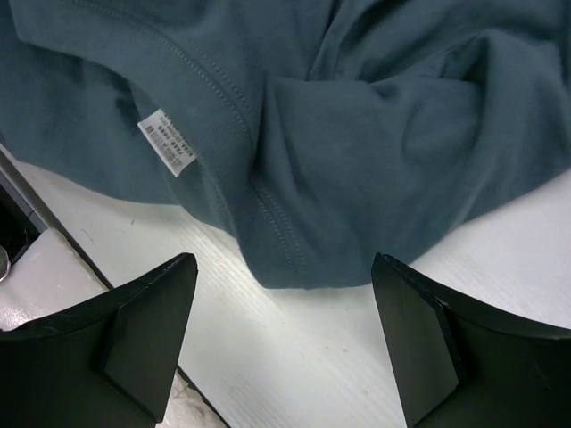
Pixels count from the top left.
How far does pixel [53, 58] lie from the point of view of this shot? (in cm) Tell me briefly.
The estimated depth of pixel [53, 58] from the camera is 18.4cm.
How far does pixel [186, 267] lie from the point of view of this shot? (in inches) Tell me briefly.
The estimated depth of pixel [186, 267] from the camera is 5.4in.
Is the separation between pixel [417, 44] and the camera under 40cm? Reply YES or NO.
YES
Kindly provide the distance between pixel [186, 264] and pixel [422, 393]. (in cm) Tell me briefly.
In the real scene, pixel [186, 264] and pixel [422, 393] are separated by 9.1cm, point to point.
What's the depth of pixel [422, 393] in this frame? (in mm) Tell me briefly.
From where the picture was taken, pixel [422, 393] is about 94mm away.
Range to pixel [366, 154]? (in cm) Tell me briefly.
From the lens, pixel [366, 154] is about 16.5cm away.
